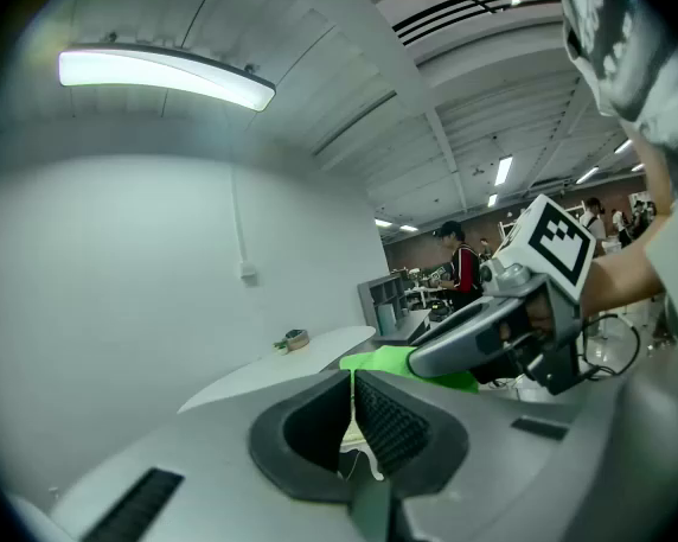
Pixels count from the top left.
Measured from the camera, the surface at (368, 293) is 6.2 ft away.
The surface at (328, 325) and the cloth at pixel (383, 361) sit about 4.8 ft from each other.
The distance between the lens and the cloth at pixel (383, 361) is 0.5 ft.
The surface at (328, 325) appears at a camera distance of 5.1 ft.
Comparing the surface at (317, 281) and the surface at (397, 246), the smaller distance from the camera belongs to the surface at (317, 281).
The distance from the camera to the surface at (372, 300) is 6.2 ft.
